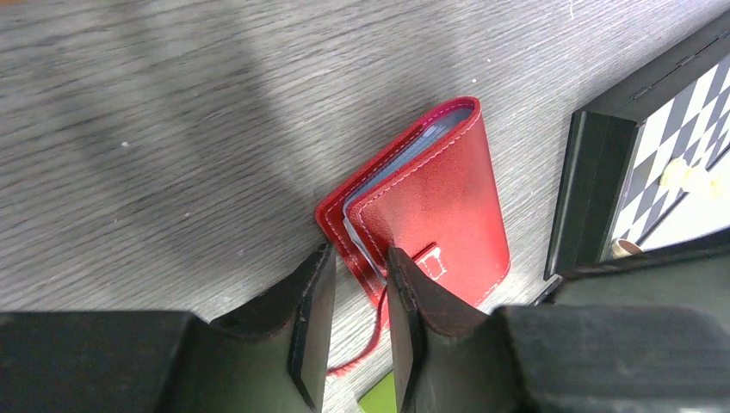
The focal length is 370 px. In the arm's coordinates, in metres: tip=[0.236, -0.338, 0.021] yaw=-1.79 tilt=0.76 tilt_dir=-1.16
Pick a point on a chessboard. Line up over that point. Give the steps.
Chessboard: pixel (603, 172)
Going straight down, the gripper lands at: (357, 253)
Gap right in the picture ≈ 0.190 m
Gap up in the picture ≈ -0.004 m
Picture right, in the arm's axes = (cos(yaw), sin(yaw)) = (cos(-1.79), sin(-1.79)) = (-0.217, -0.976)
Picture up, in the arm's axes = (-sin(yaw), cos(yaw)) = (0.976, -0.217)
Move = gap right × picture right + gap up × picture up = 0.190 × (-0.217, -0.976) + (-0.004) × (0.976, -0.217) = (-0.045, -0.185) m
Target = tip + move = (0.236, -0.338) + (-0.045, -0.185) = (0.191, -0.523) m
Length of the move = √((-0.045)² + (-0.185)²) = 0.190 m
Lined up before the move (within 0.02 m)? 0.190 ≥ 0.02, so no
